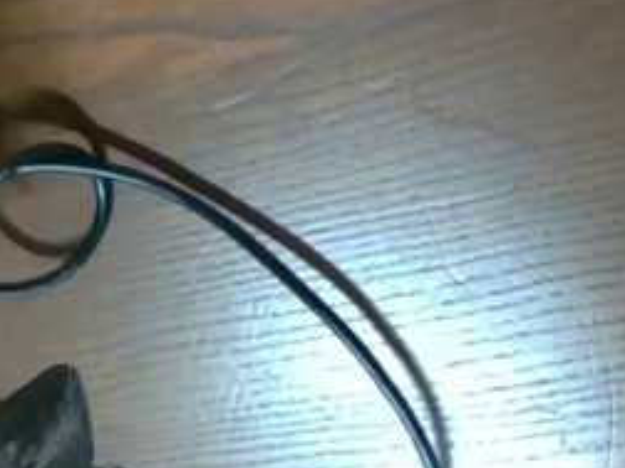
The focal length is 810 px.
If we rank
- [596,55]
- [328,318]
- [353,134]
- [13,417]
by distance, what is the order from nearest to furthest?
[13,417] → [596,55] → [353,134] → [328,318]

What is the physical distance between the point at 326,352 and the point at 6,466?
18.5 centimetres

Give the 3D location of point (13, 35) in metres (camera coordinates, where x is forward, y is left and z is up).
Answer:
(0.247, 0.092, 0.061)

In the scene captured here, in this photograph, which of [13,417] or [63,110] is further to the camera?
[63,110]

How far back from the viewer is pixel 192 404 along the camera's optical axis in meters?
0.28

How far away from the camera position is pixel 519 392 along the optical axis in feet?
0.84

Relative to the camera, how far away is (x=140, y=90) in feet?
0.81

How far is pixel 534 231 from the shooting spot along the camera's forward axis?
0.24 m

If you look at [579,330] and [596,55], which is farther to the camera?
[579,330]

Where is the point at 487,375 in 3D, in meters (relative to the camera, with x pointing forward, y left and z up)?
(0.257, -0.055, -0.044)

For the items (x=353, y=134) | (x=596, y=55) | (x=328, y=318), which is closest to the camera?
(x=596, y=55)

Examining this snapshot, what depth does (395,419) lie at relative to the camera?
0.880 feet

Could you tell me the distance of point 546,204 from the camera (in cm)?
23.5

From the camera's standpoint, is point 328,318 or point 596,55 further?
point 328,318

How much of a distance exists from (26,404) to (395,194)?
0.545 feet

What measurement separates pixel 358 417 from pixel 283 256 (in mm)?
60

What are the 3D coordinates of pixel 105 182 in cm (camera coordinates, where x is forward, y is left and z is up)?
(25.7, 6.5, 1.7)

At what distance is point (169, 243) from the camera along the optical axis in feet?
0.86

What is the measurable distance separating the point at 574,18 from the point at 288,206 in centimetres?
10.1

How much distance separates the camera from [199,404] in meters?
0.28

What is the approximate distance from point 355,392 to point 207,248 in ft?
0.22

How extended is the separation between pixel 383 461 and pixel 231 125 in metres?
0.12

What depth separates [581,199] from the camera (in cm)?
23.2
